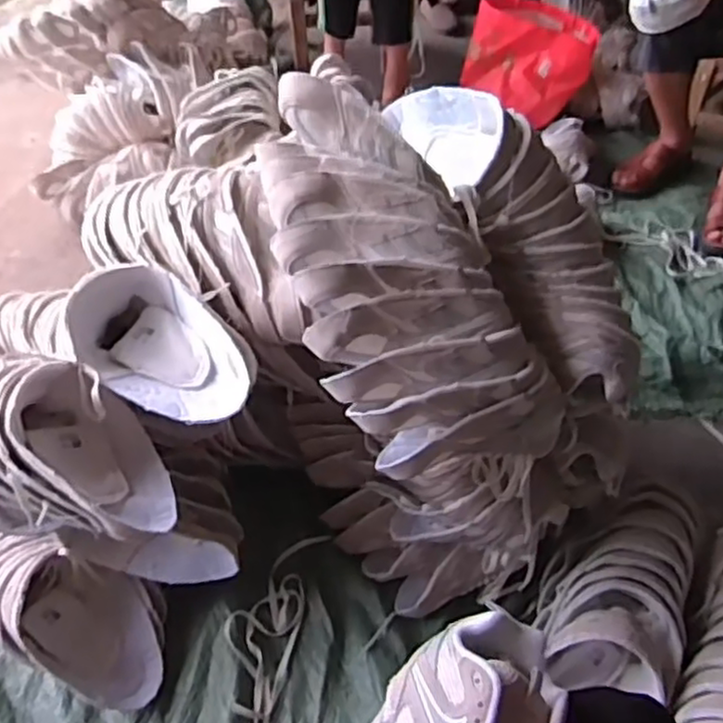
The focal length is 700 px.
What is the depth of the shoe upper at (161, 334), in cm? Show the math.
Edges: (82, 280), (235, 415)
Actual size ~ 23.3 cm
Apparent size = sqrt((235 - 82)**2 + (415 - 280)**2) = 204 px
Distance = focal length * actual size / apparent size = 700 * 23.3 / 204 = 80.0 cm
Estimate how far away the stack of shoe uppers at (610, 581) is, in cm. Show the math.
Edges: (657, 483), (657, 701)
Actual size ~ 29.1 cm
Apparent size = 701 - 483 = 218 px
Distance = focal length * actual size / apparent size = 700 * 29.1 / 218 = 93.4 cm
